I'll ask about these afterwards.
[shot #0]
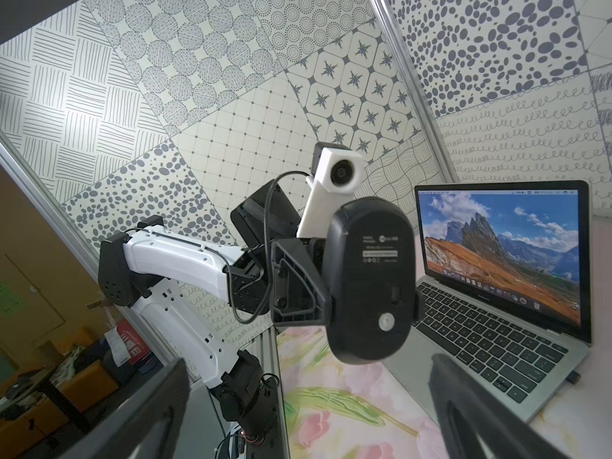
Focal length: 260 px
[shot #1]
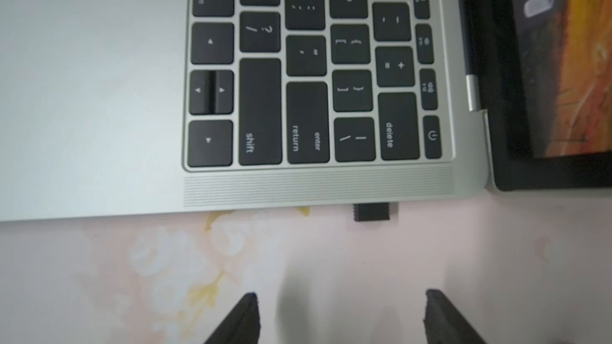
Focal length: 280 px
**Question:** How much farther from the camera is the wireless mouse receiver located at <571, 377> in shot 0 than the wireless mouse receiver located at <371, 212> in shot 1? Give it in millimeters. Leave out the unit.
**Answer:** 206

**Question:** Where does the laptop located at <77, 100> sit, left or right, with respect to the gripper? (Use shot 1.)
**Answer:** left

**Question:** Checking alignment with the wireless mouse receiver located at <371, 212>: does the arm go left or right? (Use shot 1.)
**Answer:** right

